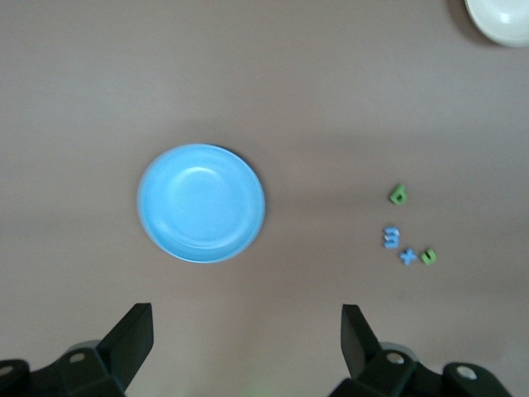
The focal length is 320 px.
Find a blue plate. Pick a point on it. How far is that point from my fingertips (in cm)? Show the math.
Where the fingertips would meet: at (247, 323), depth ~ 16.4 cm
Blue plate: at (201, 196), depth ~ 53.7 cm
Ahead = object depth - fingertip depth = 53.7 - 16.4 = 37.3 cm
Right of the fingertips ~ -10.0 cm
Down from the fingertips ~ -7.2 cm
Distance = sqrt(ahead**2 + right**2 + down**2) = sqrt(37.3**2 + (-10.0)**2 + (-7.2)**2) = 39.3 cm
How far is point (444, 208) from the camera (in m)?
0.584
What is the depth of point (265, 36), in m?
0.488
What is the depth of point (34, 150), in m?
0.504
